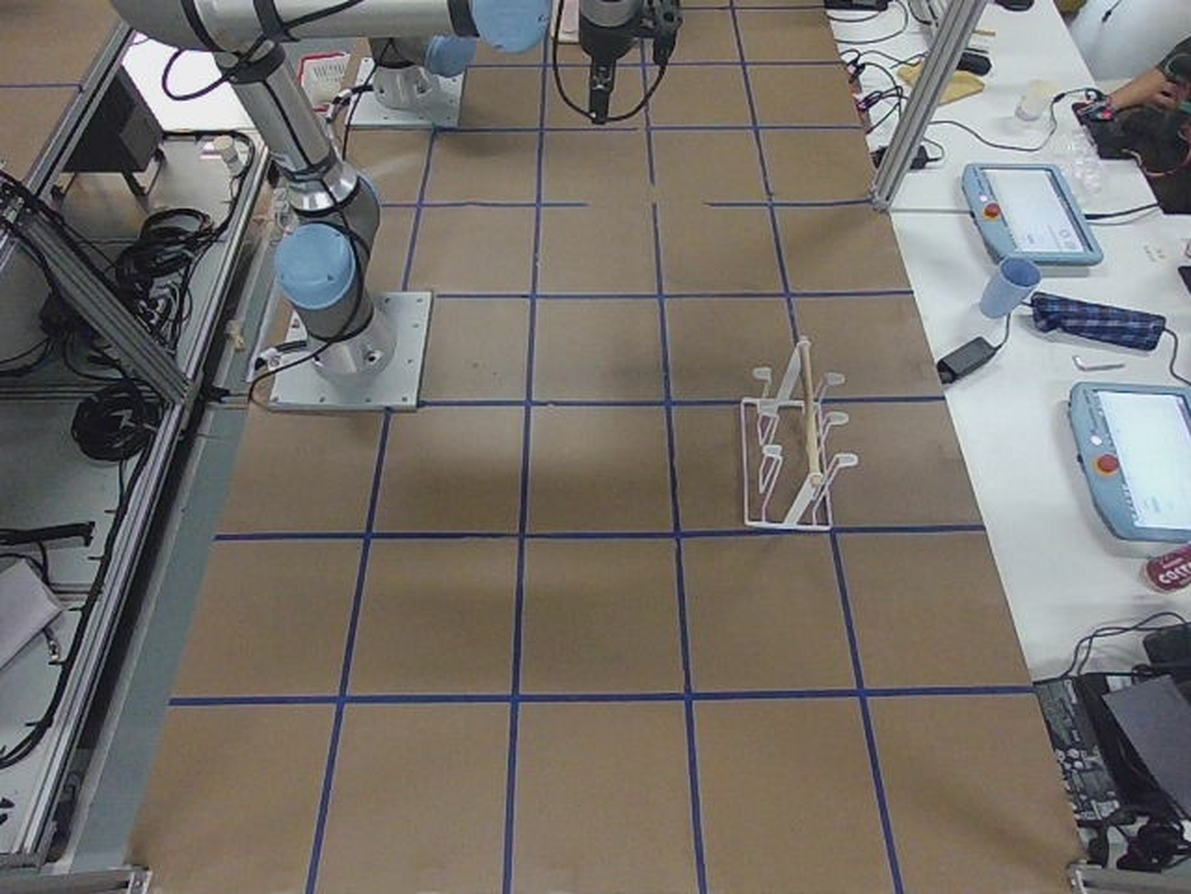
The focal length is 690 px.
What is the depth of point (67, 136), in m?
1.538
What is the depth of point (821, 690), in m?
0.946
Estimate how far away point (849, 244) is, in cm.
135.4
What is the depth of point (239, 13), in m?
0.695
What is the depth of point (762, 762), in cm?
90.2
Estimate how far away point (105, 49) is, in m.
1.666
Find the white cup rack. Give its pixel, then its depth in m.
(789, 470), 1.110 m
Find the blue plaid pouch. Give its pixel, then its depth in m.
(1083, 321), 1.310 m
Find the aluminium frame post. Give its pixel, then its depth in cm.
(951, 41), 110.7 cm
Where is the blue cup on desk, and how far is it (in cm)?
(1017, 276), 131.2 cm
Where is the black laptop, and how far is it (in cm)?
(1121, 742), 90.4 cm
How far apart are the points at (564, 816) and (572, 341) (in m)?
0.753
